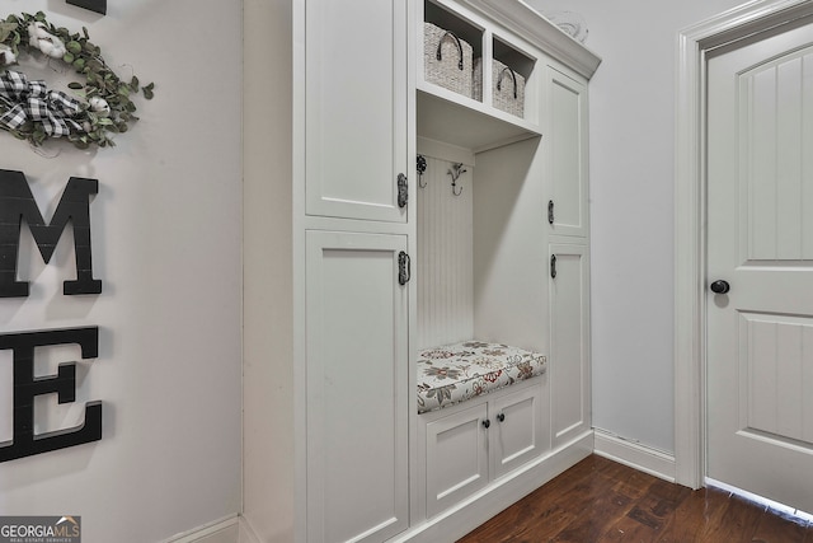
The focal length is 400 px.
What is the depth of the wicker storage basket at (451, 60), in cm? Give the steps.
Edges: (425, 23), (471, 97)
True span ≈ 33.5 cm
Span in the image = √((471 − 425)² + (97 − 23)²) = 87 px
Distance = focal length × true span / span in the image = 400 × 33.5 / 87 = 154.0 cm
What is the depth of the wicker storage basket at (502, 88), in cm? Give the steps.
Edges: (474, 59), (522, 118)
True span ≈ 33.5 cm
Span in the image = √((522 − 474)² + (118 − 59)²) = 76 px
Distance = focal length × true span / span in the image = 400 × 33.5 / 76 = 176.3 cm
